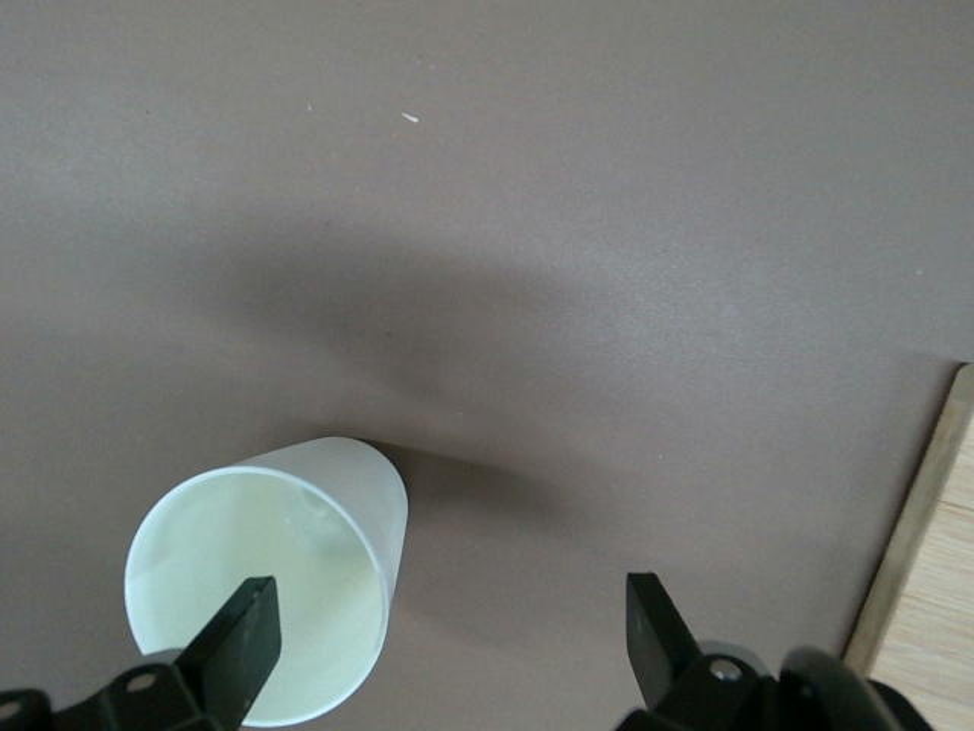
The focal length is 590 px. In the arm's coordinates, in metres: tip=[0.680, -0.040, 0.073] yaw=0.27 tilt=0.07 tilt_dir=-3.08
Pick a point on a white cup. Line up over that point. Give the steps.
White cup: pixel (309, 513)
Spot straight below the gripper: (473, 497)
Gap right in the picture ≈ -0.067 m
Gap up in the picture ≈ -0.007 m
Picture right, in the arm's axes = (cos(yaw), sin(yaw)) = (cos(0.27), sin(0.27)) = (0.964, 0.267)
Picture up, in the arm's axes = (-sin(yaw), cos(yaw)) = (-0.267, 0.964)
Move = gap right × picture right + gap up × picture up = -0.067 × (0.964, 0.267) + (-0.007) × (-0.267, 0.964) = (-0.063, -0.025) m
New position = tip + move = (0.680, -0.040) + (-0.063, -0.025) = (0.617, -0.065) m
Distance to move = √((-0.063)² + (-0.025)²) = 0.068 m
Lined up to begin with (within 0.02 m)? 0.068 ≥ 0.02, so no
